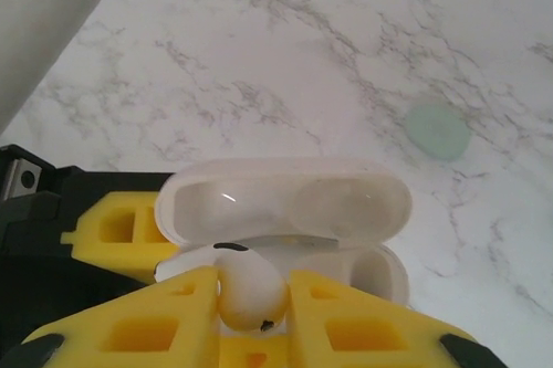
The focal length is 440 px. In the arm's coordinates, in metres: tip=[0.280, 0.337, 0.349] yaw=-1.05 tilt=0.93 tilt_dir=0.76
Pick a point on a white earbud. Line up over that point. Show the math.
White earbud: at (249, 286)
Spot straight below the gripper: (252, 288)
Gap right in the image ≈ 0.003 m
Gap up in the image ≈ -0.001 m
Image right, in the arm's axes = (cos(yaw), sin(yaw)) = (cos(-1.05), sin(-1.05)) = (0.498, -0.867)
Image up, in the arm's axes = (-sin(yaw), cos(yaw)) = (0.867, 0.498)
Move = gap right * image right + gap up * image up = 0.003 * (0.498, -0.867) + (-0.001) * (0.867, 0.498) = (0.001, -0.003) m
Goal = tip + move = (0.280, 0.337) + (0.001, -0.003) = (0.281, 0.334) m
Length of the move = sqrt(0.001^2 + (-0.003)^2) = 0.003 m
Lined up before the move (within 0.02 m)? 0.003 < 0.02, so yes
